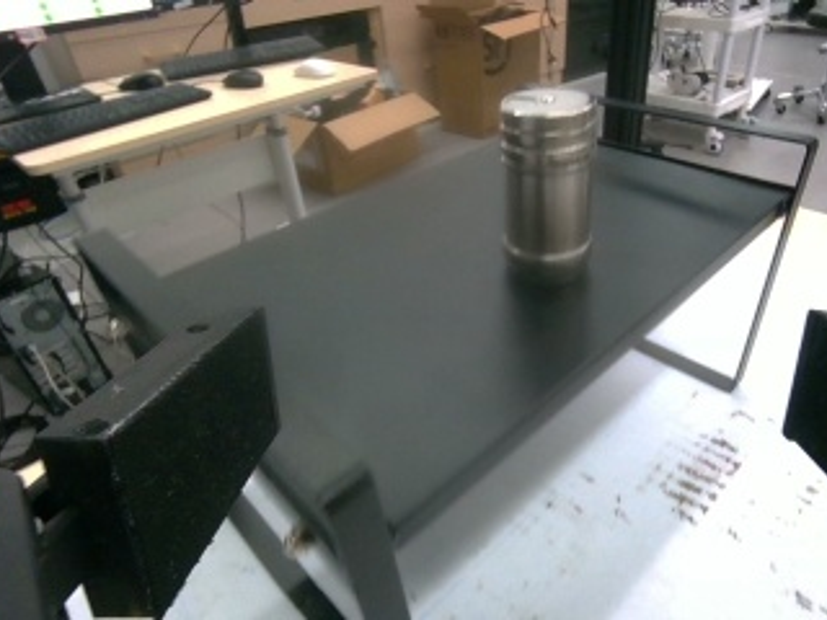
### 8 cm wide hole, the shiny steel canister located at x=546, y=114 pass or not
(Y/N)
Y.

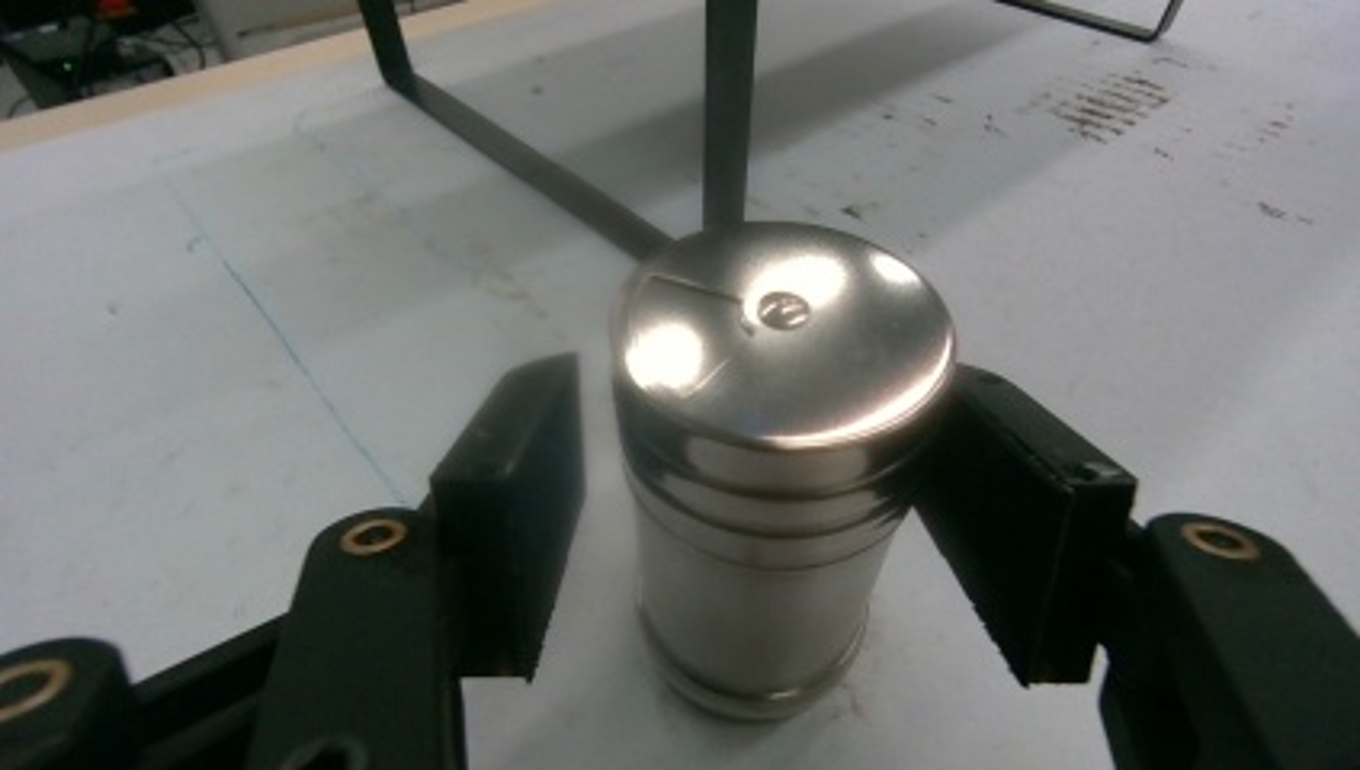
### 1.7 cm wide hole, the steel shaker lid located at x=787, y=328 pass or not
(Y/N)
N.

